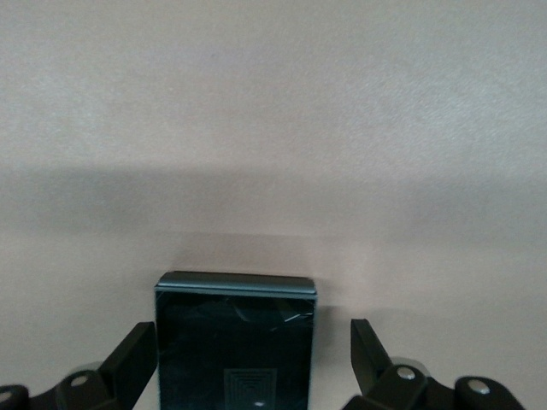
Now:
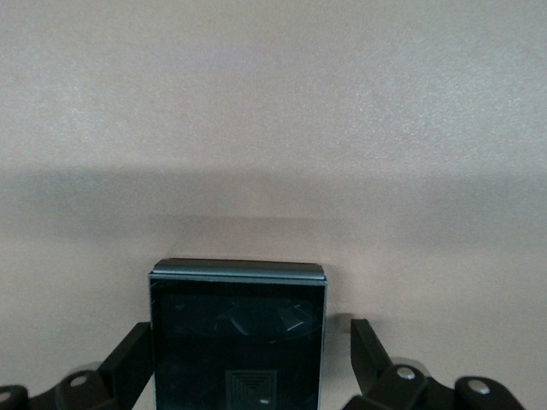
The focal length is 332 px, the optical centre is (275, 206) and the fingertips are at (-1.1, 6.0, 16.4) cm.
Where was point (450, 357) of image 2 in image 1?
[447, 354]
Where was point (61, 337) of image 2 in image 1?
[65, 333]
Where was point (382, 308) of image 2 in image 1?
[378, 307]
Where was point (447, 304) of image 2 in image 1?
[441, 303]
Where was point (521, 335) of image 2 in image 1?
[515, 333]
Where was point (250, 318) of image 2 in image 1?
[248, 322]
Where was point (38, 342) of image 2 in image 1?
[43, 337]
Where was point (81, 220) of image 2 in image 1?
[88, 219]
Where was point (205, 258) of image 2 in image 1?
[206, 271]
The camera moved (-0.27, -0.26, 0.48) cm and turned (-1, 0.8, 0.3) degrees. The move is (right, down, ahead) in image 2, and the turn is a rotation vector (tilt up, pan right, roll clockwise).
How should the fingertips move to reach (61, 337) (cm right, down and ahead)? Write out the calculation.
Match in image 1: (65, 333)
Lens distortion: small
Corrected for the turn = (65, 333) rotated by (1, -0.8, -0.3) degrees = (61, 329)
Parallax in y = 329 − 337 = -8 px, too small to triangulate
Estimated depth ≈ 15.3 cm
Right of the camera ≈ -10.0 cm
Down from the camera ≈ 6.1 cm
Offset = (right, down, depth) − fingertips = (-10.0, 6.1, 15.3) − (-1.1, 6.0, 16.4) = (-8.9, 0.1, -1.1) cm
Would the fingertips close on that exact spot? no
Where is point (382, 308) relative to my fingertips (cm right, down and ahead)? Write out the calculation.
Match in image 1: (378, 307)
Lens distortion: small
Corrected for the turn = (378, 307) rotated by (1, -0.8, -0.3) degrees = (373, 300)
Parallax in x = 373 − 382 = -9 px, too small to triangulate
Estimated depth ≈ 14.7 cm
Right of the camera = (x − centre x) × depth ÷ focal length = (382 − 275) × 14.7 ÷ 332 = 4.7 cm
Down from the camera = (y − centre y) × depth ÷ focal length = (308 − 206) × 14.7 ÷ 332 = 4.5 cm
Offset = (right, down, depth) − fingertips = (4.7, 4.5, 14.7) − (-1.1, 6.0, 16.4) = (5.8, -1.5, -1.7) cm
Would the fingertips close on that exact spot? no
